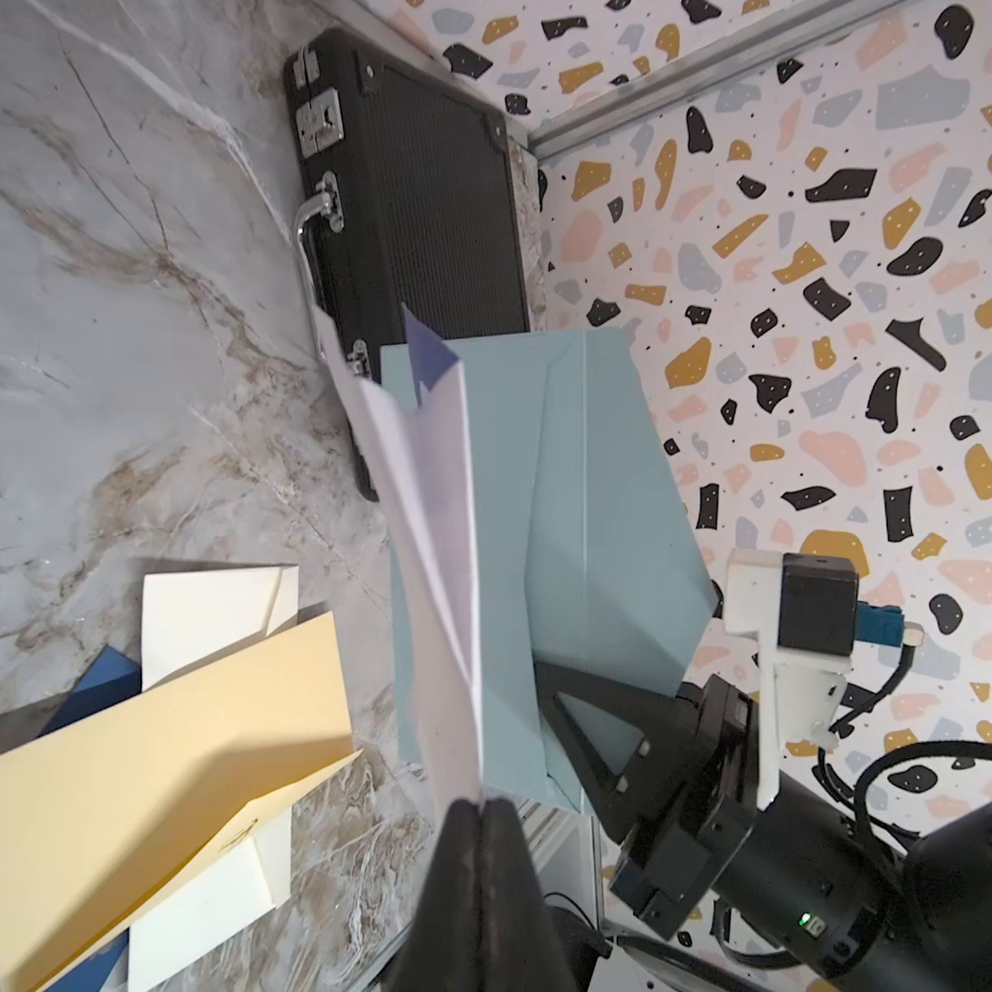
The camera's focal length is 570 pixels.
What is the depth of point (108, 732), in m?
0.298
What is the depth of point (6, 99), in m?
0.273
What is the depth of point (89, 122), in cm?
30.1
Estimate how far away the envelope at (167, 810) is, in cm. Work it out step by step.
Physical size ~ 10.0 cm
Edge pixels: (121, 704), (197, 877)
Size in the image = sqrt((197 - 121)**2 + (877 - 704)**2) = 189 px
Depth = focal length * physical size / size in the image = 570 * 10.0 / 189 = 30.2 cm
